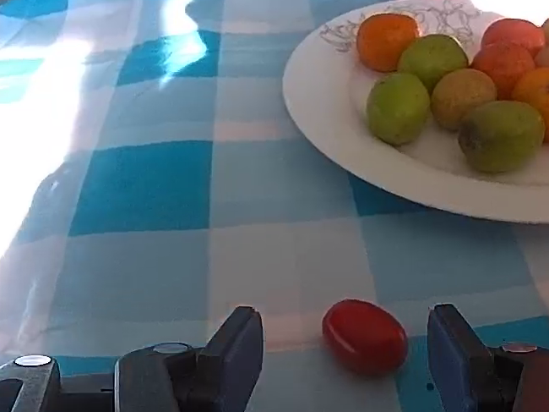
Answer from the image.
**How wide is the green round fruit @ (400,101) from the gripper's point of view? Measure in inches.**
1.0 in

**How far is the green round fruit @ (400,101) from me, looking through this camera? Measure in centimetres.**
25.8 cm

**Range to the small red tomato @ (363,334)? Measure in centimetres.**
18.4 cm

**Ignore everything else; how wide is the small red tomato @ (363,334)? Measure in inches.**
1.1 in

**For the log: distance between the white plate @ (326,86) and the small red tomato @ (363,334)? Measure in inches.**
5.6 in

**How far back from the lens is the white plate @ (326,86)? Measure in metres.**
0.295 m

